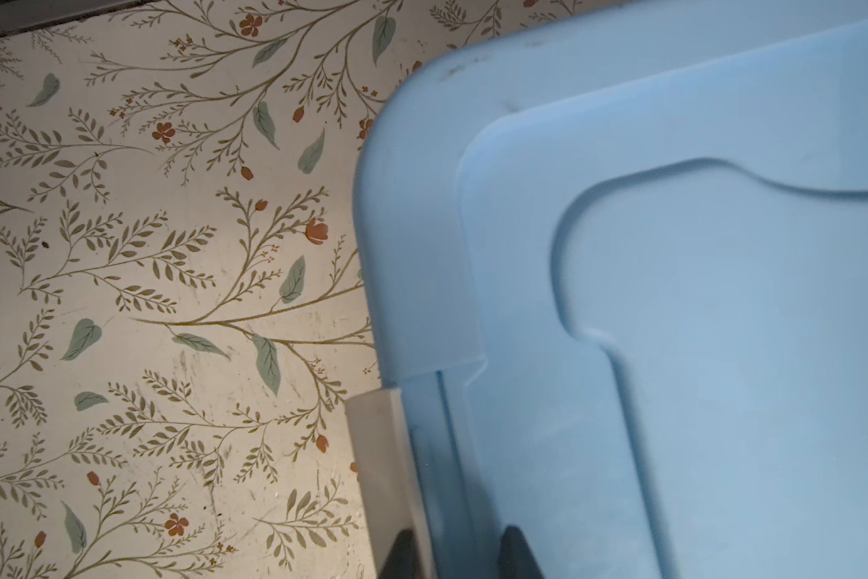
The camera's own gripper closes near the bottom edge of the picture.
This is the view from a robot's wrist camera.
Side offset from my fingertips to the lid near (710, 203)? 6.1 cm right
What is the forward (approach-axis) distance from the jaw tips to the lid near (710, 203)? 3.8 cm
